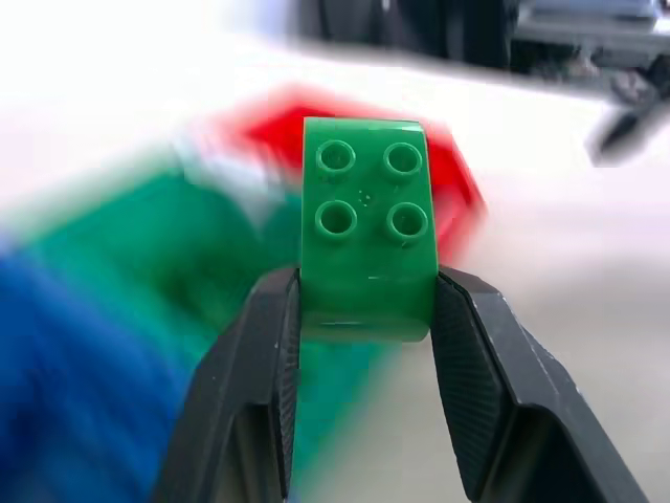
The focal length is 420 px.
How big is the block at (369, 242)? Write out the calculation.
Real size ≈ 5.3 cm
Opposite edges: (367, 339), (372, 119)
Size in pixels = sqrt((372 - 367)^2 + (339 - 119)^2) = 220 px
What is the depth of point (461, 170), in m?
0.299
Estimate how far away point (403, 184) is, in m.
0.094
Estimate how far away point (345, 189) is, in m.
0.094
